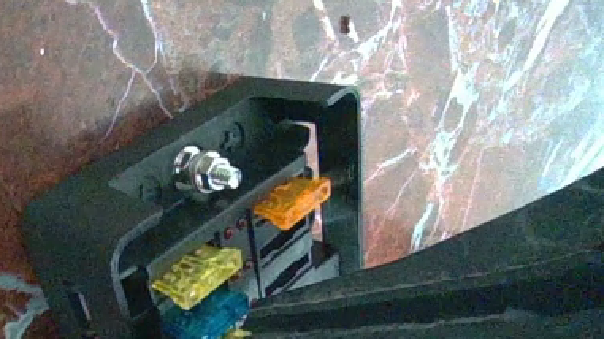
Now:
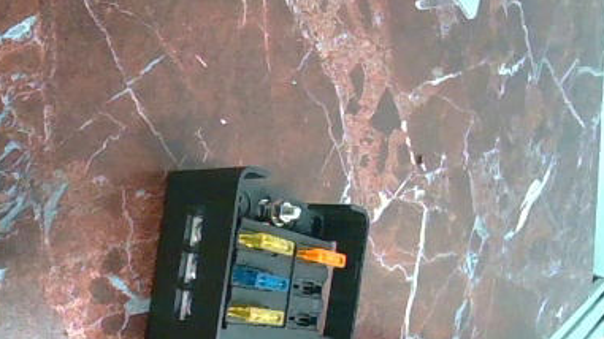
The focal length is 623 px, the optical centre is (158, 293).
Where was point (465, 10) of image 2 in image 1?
out of view
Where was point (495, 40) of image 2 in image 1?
out of view
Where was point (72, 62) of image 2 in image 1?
out of view
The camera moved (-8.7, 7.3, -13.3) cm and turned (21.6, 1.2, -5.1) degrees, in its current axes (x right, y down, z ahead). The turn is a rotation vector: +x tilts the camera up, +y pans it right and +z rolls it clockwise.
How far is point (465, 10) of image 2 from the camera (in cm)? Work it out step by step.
In image 1: out of view, so can't triangulate
Estimated depth ≈ 32.3 cm
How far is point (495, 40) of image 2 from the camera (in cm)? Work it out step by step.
In image 1: out of view, so can't triangulate
Estimated depth ≈ 40.0 cm
